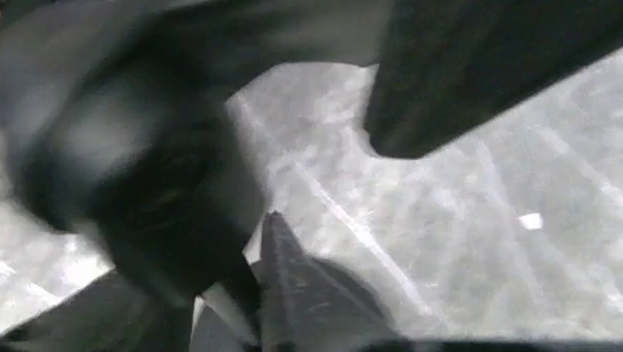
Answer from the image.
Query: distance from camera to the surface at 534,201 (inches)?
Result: It's about 14.2 inches away.
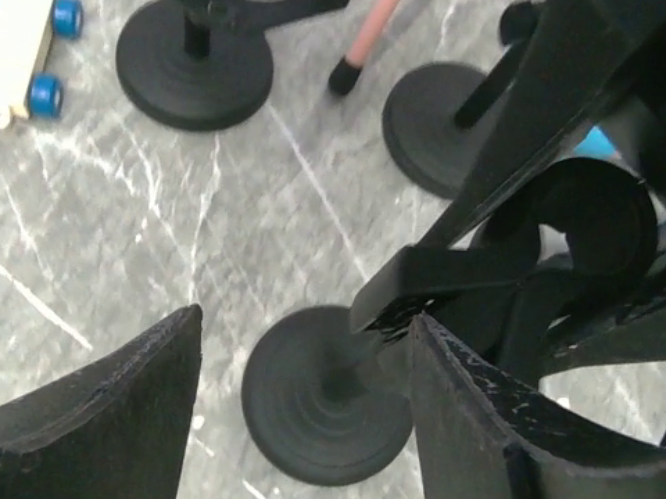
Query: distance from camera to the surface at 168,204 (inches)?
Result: It's about 15.5 inches away.
